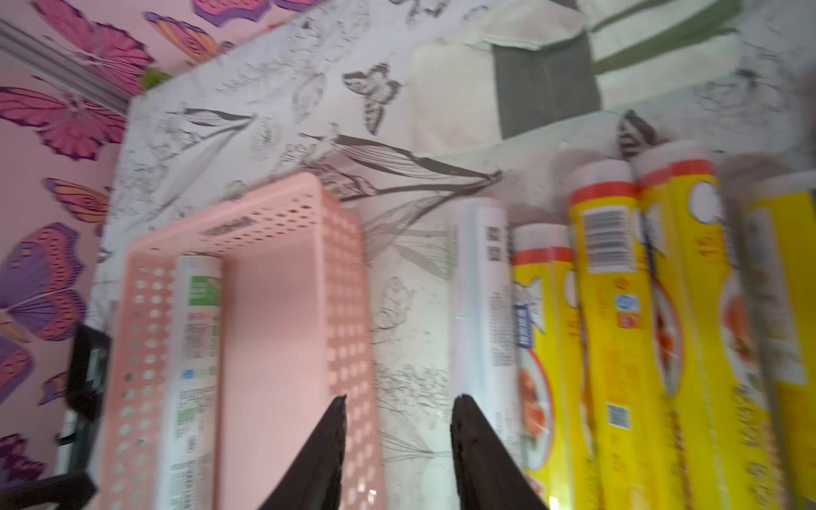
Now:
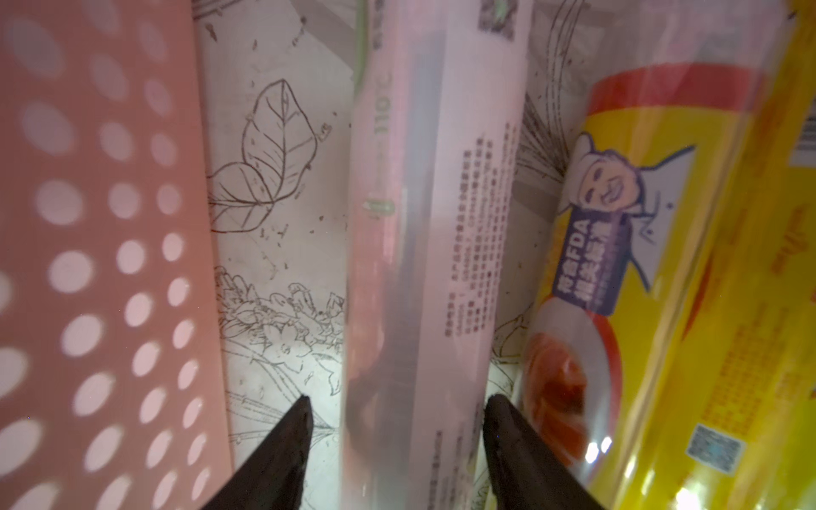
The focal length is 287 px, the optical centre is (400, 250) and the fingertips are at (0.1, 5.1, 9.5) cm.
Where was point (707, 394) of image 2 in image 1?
[604, 385]
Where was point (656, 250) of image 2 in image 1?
[540, 317]
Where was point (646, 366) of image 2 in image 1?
[557, 370]
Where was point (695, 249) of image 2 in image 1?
[558, 314]
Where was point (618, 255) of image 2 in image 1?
[529, 322]
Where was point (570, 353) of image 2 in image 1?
[526, 371]
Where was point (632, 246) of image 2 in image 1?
[531, 317]
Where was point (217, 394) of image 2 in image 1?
[375, 431]
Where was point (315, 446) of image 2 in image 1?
[425, 466]
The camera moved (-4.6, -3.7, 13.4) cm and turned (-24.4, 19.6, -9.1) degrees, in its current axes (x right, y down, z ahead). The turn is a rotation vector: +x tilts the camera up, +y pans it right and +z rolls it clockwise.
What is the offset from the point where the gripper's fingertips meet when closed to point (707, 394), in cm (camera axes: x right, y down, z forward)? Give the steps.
In image 1: (604, 385)
Lens distortion: small
With the camera's turn undone = (604, 385) rotated by (24.4, -19.6, 9.1) degrees = (459, 261)
Parallax in x = 459 - 707 = -248 px
Pixels from centre = 459 - 400 = 59 px
Depth = (focal length * move right - pixels from centre * move ahead) / parallax = (287 * (-4.6) - 59 * 13.4) / (-248) = (-1320.2 - 790.6) / (-248) = -2110.8 / (-248) = 8.5 cm
Right of the camera ≈ 9.1 cm
Down from the camera ≈ 4.0 cm
From the fingertips = (right, down, depth) - fingertips = (9.1, 4.0, 8.5) - (0.1, 5.1, 9.5) = (9.0, -1.1, -1.0) cm
Between the fingers? no
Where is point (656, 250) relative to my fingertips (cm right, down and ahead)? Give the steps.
In image 1: (540, 317)
Lens distortion: small
With the camera's turn undone = (540, 317) rotated by (24.4, -19.6, 9.1) degrees = (429, 204)
Parallax in x = 429 - 656 = -227 px
Pixels from centre = 429 - 400 = 29 px
Depth = (focal length * move right - pixels from centre * move ahead) / parallax = (287 * (-4.6) - 29 * 13.4) / (-227) = (-1320.2 - 388.6) / (-227) = -1708.8 / (-227) = 7.5 cm
Right of the camera = (x - centre x) * depth / focal length = (656 - 400) * 7.5 / 287 = 6.7 cm
Down from the camera = (y - centre y) * depth / focal length = (250 - 250) * 7.5 / 287 = 0.0 cm
From the fingertips = (right, down, depth) - fingertips = (6.7, 0.0, 7.5) - (0.1, 5.1, 9.5) = (6.6, -5.1, -2.0) cm
Between the fingers? no
